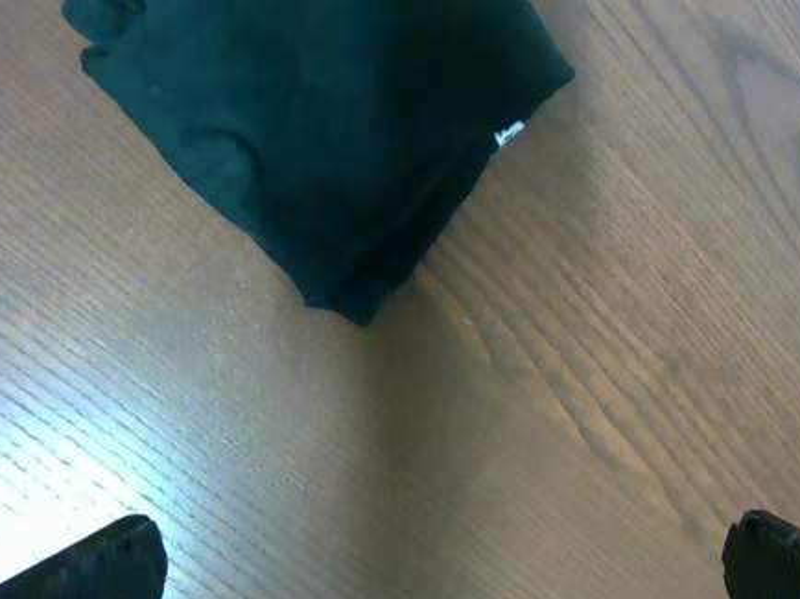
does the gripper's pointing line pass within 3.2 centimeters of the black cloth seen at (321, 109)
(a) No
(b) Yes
a
